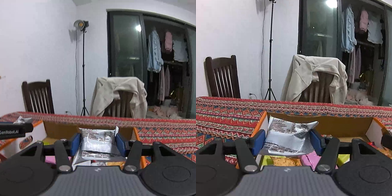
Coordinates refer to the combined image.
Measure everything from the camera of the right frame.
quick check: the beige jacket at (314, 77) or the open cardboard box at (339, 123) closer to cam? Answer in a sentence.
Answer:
The open cardboard box is nearer the lens.
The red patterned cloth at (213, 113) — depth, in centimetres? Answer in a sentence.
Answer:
It's 41.8 cm away.
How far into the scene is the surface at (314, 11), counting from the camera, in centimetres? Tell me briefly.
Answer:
Approximately 162.6 cm.
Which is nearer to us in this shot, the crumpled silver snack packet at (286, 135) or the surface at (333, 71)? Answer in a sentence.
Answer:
The closer one is the crumpled silver snack packet at (286, 135).
